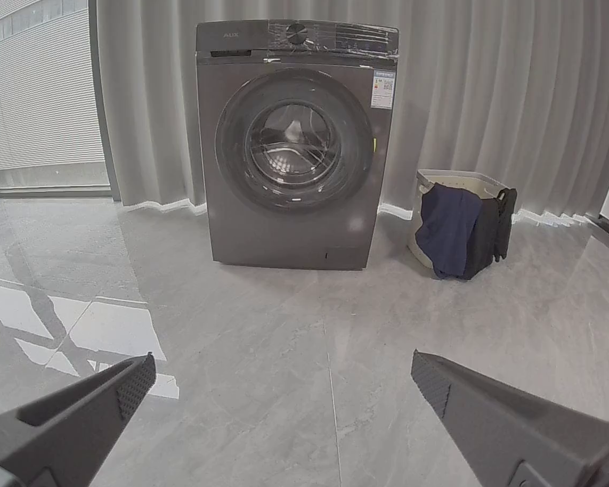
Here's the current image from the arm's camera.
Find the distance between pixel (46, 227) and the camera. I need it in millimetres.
about 1188 mm
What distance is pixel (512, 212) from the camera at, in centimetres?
about 97.7 cm
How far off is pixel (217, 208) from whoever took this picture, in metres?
about 0.928 m
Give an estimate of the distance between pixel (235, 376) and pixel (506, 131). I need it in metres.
about 1.813 m
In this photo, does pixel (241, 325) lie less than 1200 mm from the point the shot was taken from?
yes
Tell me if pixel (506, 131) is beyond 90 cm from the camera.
yes
